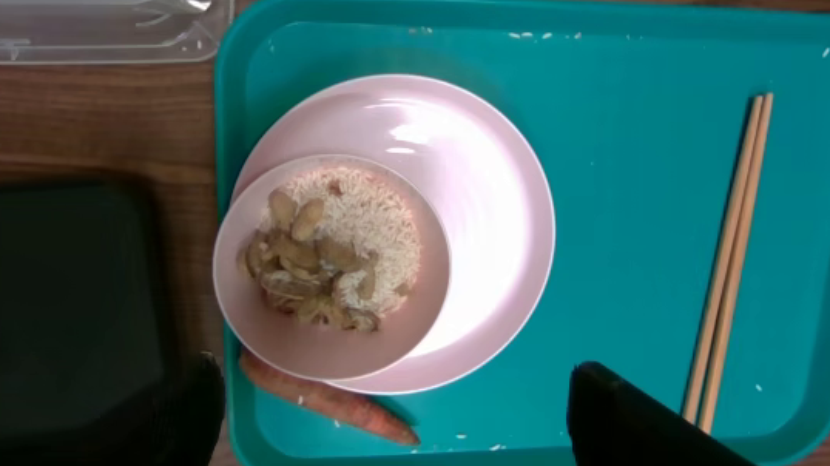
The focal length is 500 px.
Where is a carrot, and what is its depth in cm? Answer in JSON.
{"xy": [343, 405], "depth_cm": 29.7}
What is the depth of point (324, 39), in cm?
28.0
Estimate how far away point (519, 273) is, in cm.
30.5
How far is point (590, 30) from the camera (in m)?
0.293
